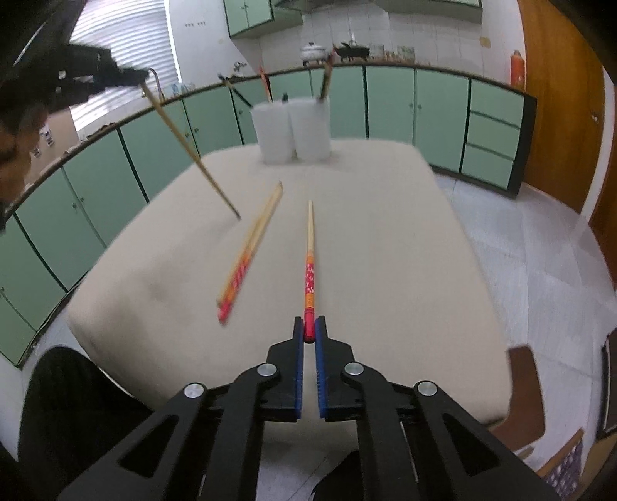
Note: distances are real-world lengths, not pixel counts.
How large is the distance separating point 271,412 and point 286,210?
27.5 cm

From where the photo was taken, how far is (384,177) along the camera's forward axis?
0.355 m

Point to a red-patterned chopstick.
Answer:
(309,266)

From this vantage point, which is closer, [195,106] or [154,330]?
[154,330]

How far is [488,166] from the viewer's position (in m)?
1.156

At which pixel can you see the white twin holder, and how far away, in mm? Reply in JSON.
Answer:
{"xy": [293, 129], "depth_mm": 399}

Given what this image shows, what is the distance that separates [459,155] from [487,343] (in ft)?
5.344

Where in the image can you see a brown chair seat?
(525, 389)

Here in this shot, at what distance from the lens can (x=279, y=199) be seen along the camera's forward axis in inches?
13.26

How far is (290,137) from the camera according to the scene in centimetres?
41.9

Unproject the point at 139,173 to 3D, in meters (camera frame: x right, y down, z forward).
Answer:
(-1.112, -0.583, 1.184)

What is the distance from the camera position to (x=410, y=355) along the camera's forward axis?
155 mm

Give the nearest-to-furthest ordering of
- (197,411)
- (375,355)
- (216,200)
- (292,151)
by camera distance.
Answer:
(197,411), (375,355), (216,200), (292,151)

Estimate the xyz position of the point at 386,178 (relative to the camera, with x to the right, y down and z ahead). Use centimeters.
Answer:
(12.6, -13.6, 35.5)

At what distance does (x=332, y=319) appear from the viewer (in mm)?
187

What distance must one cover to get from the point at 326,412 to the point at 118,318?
0.883 feet

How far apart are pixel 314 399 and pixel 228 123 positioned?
1.988m

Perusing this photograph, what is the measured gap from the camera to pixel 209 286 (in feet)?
0.750

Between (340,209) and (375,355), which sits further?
(340,209)

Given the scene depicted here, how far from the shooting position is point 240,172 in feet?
1.452
